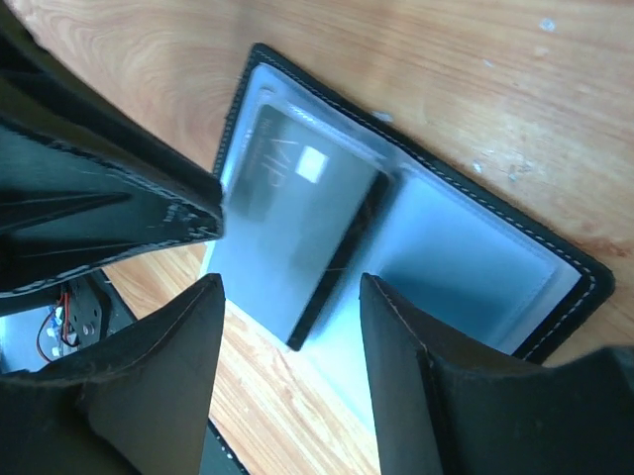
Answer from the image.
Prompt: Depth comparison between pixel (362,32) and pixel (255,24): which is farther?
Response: pixel (255,24)

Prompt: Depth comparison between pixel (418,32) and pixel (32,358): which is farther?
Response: pixel (32,358)

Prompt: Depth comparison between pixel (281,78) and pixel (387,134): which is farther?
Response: pixel (281,78)

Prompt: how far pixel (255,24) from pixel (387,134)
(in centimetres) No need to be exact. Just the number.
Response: 9

